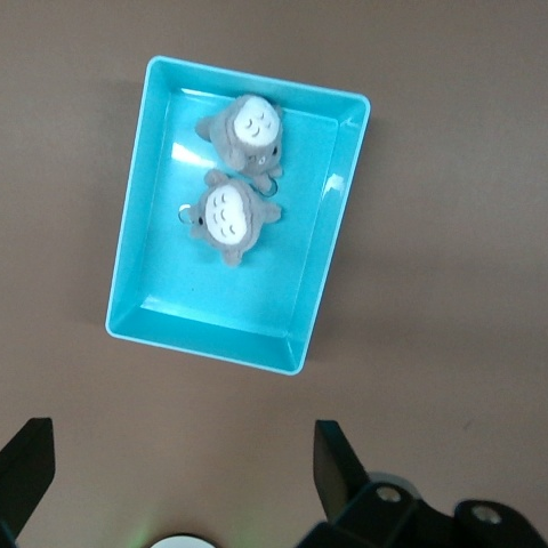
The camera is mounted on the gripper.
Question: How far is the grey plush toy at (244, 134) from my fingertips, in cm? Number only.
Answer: 40.4

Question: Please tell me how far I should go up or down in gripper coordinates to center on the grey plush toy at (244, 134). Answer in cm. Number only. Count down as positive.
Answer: -19.5

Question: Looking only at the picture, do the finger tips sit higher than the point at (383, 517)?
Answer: yes

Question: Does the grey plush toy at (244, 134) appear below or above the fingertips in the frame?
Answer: above

